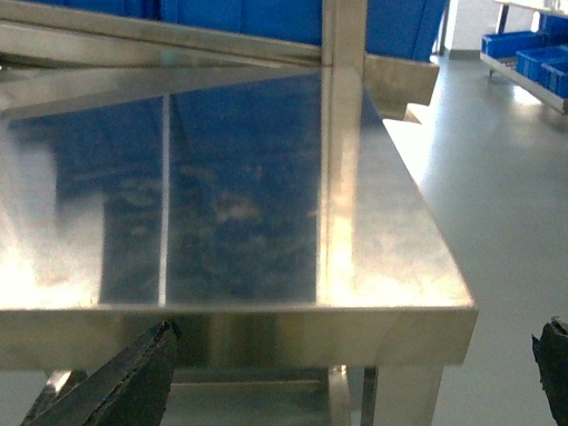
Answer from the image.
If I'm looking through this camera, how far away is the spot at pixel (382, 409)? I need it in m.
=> About 0.251 metres.
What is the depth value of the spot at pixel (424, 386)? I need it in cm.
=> About 23.5 centimetres.
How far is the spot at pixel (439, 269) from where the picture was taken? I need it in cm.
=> About 22.0 centimetres.
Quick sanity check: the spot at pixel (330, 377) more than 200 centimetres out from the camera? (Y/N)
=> N.
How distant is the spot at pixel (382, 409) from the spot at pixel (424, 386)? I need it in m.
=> About 0.032 metres.
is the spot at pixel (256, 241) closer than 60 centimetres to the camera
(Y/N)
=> Y.
